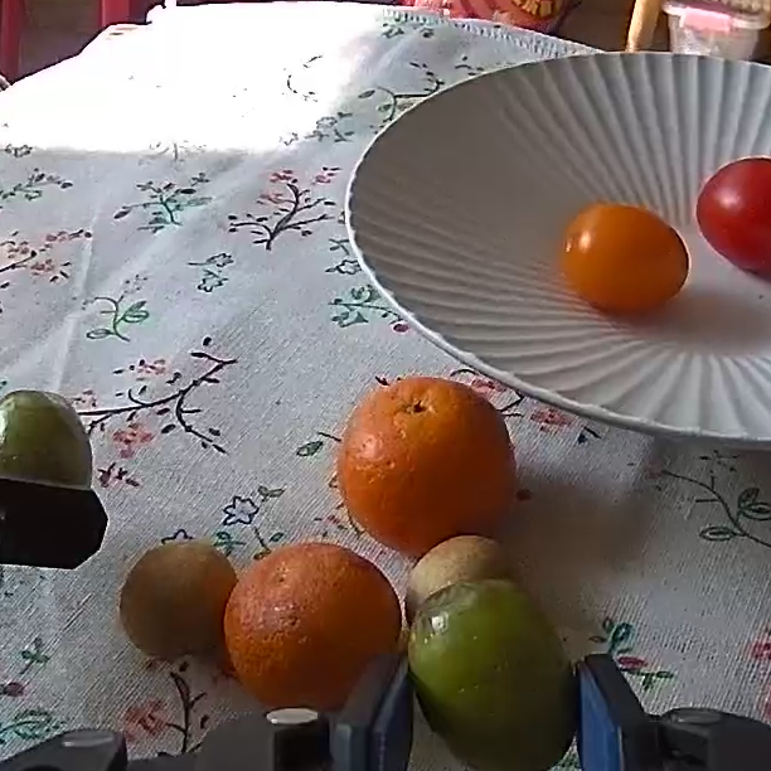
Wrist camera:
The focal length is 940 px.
Sliding the red tomato at pixel 753,208 over to the orange fruit at pixel 425,459 would move it in the image in this vertical direction: down.
Left/right direction to push the orange fruit at pixel 425,459 to the red tomato at pixel 753,208: right.
